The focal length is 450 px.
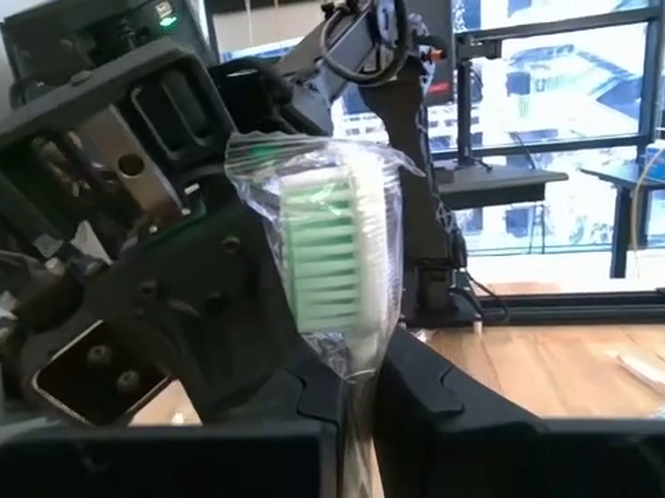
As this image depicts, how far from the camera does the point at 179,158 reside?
0.127 meters

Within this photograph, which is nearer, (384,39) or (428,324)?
(384,39)

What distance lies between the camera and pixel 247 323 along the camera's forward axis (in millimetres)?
132

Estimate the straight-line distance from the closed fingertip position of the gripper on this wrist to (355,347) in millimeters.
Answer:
32

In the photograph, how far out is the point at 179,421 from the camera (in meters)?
0.483

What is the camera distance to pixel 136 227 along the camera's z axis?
130mm

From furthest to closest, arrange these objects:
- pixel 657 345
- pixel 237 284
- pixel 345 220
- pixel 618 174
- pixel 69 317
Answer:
pixel 618 174 > pixel 657 345 > pixel 69 317 > pixel 237 284 > pixel 345 220

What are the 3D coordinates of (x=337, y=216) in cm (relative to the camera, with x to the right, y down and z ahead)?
(0.1, -0.5, 7.3)

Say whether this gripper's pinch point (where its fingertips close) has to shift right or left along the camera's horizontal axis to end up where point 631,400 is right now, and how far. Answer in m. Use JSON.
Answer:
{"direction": "right", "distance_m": 0.297}

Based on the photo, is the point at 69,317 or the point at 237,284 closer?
the point at 237,284

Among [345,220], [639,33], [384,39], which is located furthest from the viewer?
[639,33]

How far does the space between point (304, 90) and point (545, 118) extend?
3.625 meters

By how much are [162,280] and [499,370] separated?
49.8cm

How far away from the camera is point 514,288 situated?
2.477 feet

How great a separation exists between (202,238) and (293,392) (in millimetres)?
75

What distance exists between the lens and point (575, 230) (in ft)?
11.128

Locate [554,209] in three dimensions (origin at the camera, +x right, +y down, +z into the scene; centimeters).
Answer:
(164.4, -29.3, 338.1)

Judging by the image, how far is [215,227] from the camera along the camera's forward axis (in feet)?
0.423

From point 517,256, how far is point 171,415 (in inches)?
134.33

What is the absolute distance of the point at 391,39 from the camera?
398 millimetres

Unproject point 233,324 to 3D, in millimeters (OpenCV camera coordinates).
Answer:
(-30, 22, 133)

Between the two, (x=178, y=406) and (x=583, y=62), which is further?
(x=583, y=62)

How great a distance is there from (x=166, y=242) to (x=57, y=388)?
77mm

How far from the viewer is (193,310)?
0.432ft

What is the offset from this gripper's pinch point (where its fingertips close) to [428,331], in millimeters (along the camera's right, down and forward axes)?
(131, 99, 537)

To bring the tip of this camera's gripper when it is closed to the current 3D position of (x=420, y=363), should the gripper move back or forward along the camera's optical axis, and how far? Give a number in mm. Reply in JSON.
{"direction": "back", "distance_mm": 33}
